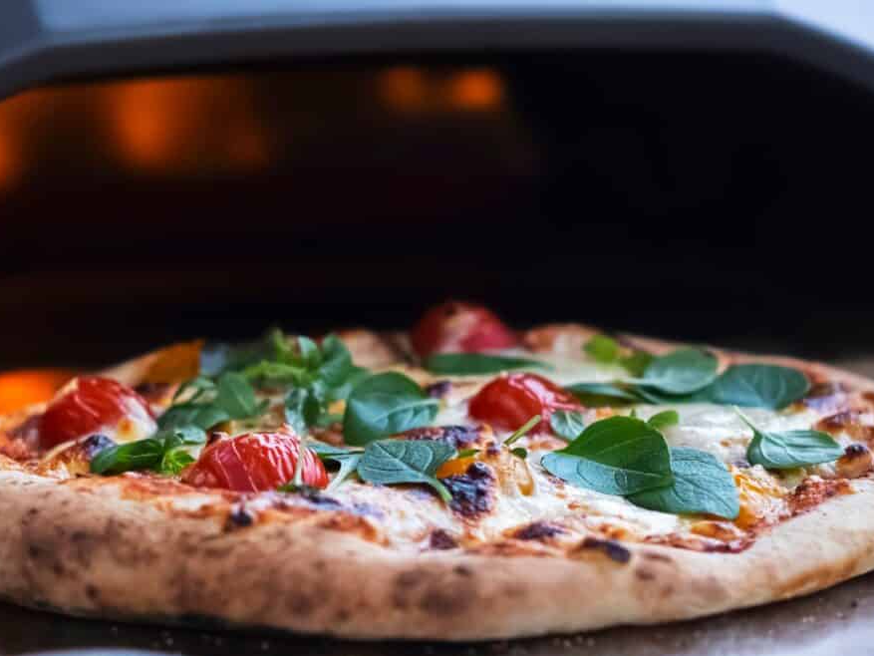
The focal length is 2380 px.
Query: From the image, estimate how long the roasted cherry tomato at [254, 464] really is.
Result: 1.3 inches
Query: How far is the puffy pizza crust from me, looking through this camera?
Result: 20.8 inches
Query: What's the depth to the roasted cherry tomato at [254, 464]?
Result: 22.9 inches
